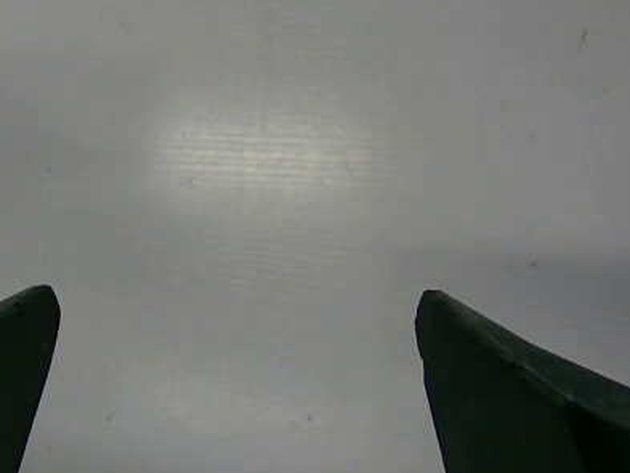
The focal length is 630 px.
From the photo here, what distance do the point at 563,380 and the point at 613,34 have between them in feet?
0.981

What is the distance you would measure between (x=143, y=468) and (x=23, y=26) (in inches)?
12.53

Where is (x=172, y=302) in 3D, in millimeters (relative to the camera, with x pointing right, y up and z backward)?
(-94, -43, -410)

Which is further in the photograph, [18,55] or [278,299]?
[18,55]

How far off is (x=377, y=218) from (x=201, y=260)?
116 millimetres

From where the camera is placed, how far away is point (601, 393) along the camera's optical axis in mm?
88

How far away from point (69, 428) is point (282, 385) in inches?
6.57

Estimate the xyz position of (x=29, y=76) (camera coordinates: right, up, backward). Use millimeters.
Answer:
(-198, 112, -418)

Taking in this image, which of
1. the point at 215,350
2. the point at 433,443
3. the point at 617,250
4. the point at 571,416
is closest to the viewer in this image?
the point at 571,416

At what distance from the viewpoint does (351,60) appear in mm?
368

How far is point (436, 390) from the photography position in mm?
136

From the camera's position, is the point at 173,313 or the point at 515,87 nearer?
the point at 515,87

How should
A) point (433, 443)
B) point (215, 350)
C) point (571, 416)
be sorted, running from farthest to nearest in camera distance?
point (215, 350)
point (433, 443)
point (571, 416)

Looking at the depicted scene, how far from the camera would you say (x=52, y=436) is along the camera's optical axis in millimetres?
444

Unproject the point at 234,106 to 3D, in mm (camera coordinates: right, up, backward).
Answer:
(-50, 81, -387)

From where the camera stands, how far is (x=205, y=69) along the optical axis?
15.31 inches

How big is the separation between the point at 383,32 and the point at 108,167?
0.197m

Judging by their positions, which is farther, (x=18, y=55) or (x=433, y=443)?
(x=18, y=55)

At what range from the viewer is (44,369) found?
138 millimetres

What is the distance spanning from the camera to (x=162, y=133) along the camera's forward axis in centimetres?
40.0

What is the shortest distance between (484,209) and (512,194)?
1.6 cm

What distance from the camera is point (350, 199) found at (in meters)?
0.377

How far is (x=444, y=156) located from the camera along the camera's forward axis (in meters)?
0.362
